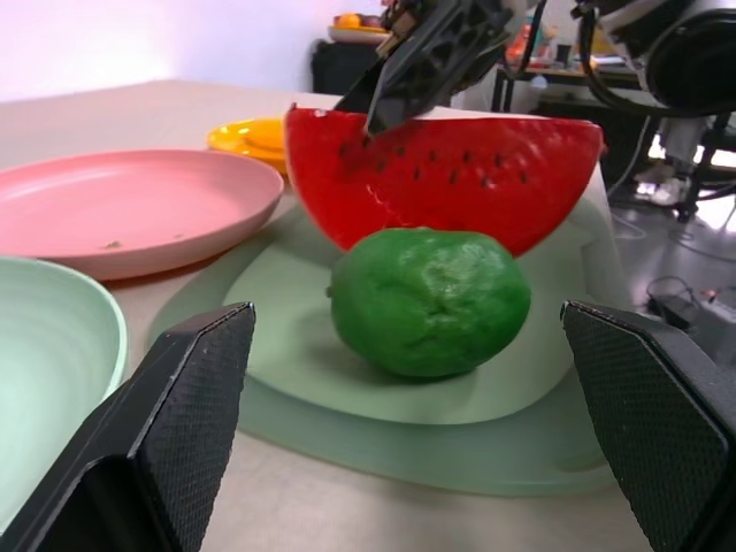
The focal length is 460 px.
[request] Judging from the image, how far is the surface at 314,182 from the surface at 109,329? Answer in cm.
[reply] Around 11.5cm
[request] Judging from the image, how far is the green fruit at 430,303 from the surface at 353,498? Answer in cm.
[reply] Around 6.2cm
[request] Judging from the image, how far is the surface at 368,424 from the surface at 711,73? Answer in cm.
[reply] Around 28.6cm
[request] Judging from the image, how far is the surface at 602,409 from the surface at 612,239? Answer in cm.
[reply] Around 23.8cm
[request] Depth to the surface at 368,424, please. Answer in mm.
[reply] Around 151mm
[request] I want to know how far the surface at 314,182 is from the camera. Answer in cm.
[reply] Around 22.8cm
